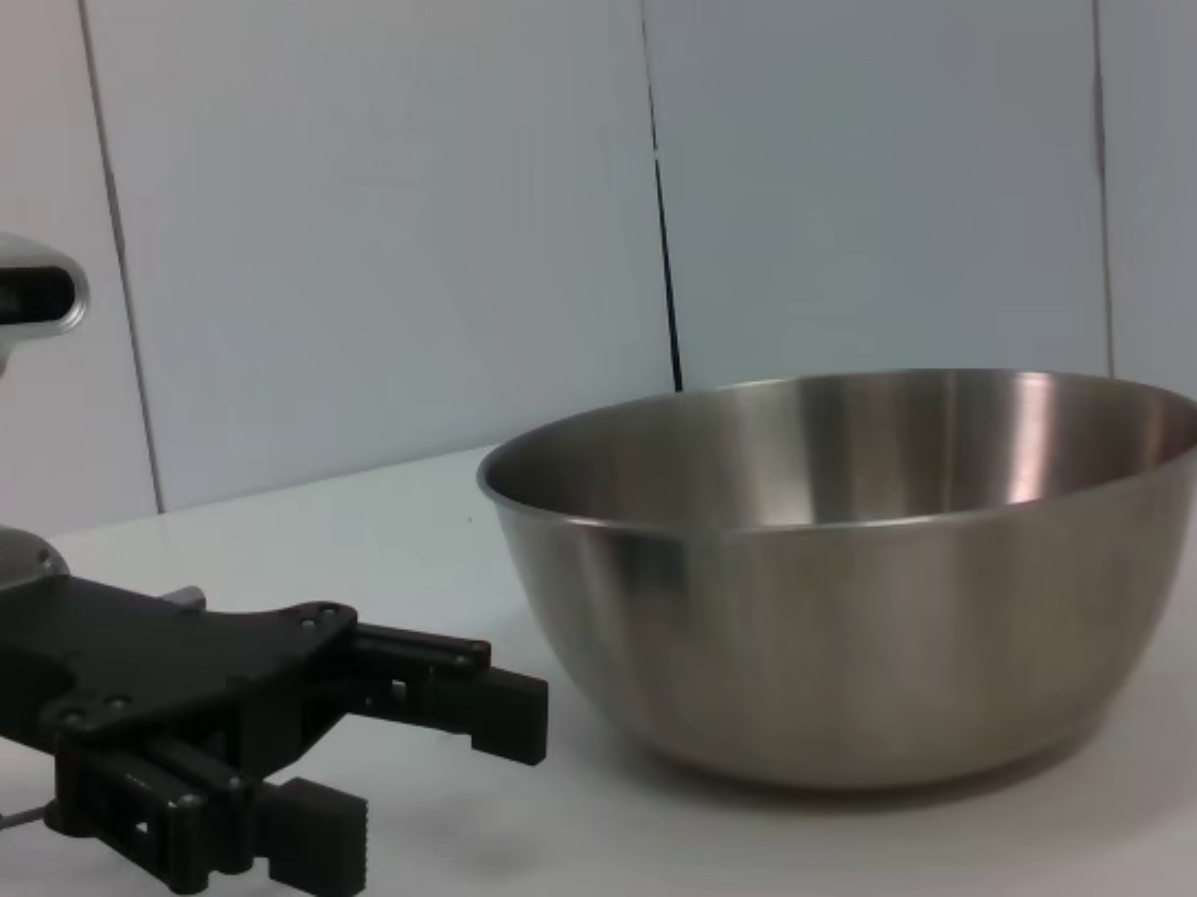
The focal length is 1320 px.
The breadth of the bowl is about 192 mm.
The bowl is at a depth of 348 mm.
